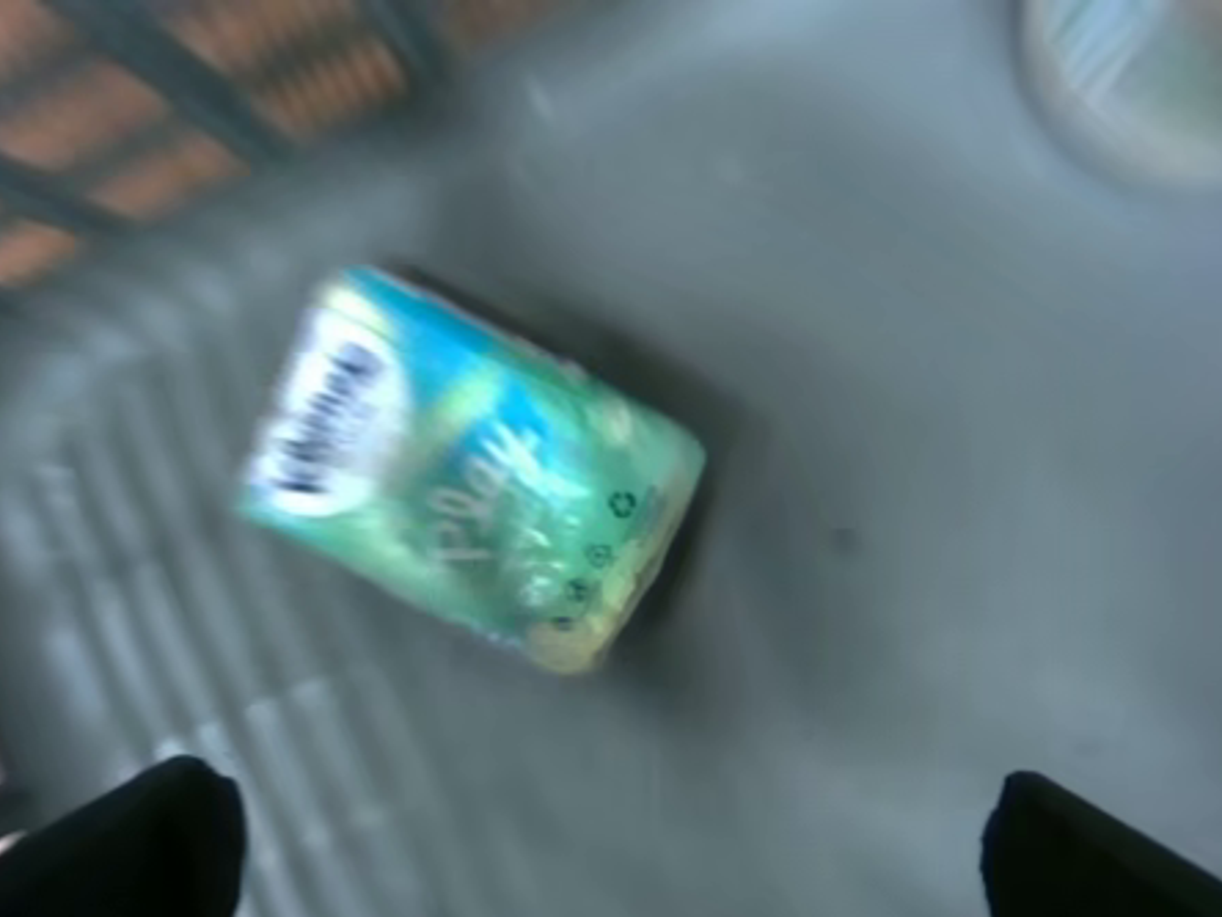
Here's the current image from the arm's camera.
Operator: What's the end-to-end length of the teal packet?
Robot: 7.6 cm
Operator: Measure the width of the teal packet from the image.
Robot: 5.1 cm
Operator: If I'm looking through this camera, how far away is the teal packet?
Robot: 15.5 cm
